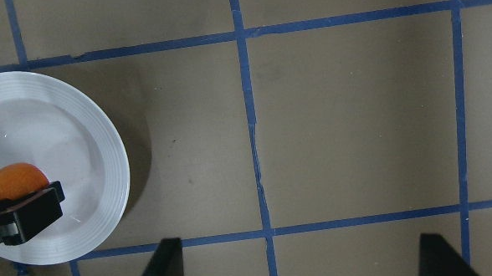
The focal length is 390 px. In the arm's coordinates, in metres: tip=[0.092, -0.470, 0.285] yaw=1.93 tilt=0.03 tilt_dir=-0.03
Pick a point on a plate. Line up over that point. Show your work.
Plate: at (54, 129)
Where the gripper would land: (283, 123)
Error right in the image ≈ -0.260 m
Error up in the image ≈ -0.001 m
Image right, in the arm's axes = (cos(yaw), sin(yaw)) = (cos(1.93), sin(1.93)) = (-0.352, 0.936)
Image up, in the arm's axes = (-sin(yaw), cos(yaw)) = (-0.936, -0.352)
Move = error right × image right + error up × image up = -0.260 × (-0.352, 0.936) + (-0.001) × (-0.936, -0.352) = (0.092, -0.243) m
Goal = tip + move = (0.092, -0.470) + (0.092, -0.243) = (0.184, -0.713) m
Distance to move = √(0.092² + (-0.243)²) = 0.260 m
Lined up before moving (within 0.02 m)? 0.260 ≥ 0.02, so no
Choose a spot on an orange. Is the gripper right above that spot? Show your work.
Orange: at (21, 179)
Where the gripper would land: (283, 123)
Error right in the image ≈ -0.251 m
Error up in the image ≈ -0.034 m
Image right, in the arm's axes = (cos(yaw), sin(yaw)) = (cos(1.93), sin(1.93)) = (-0.352, 0.936)
Image up, in the arm's axes = (-sin(yaw), cos(yaw)) = (-0.936, -0.352)
Move = error right × image right + error up × image up = -0.251 × (-0.352, 0.936) + (-0.034) × (-0.936, -0.352) = (0.120, -0.223) m
Goal = tip + move = (0.092, -0.470) + (0.120, -0.223) = (0.212, -0.693) m
Distance to move = √(0.120² + (-0.223)²) = 0.253 m
Lined up (within 0.02 m)? 0.253 ≥ 0.02, so no
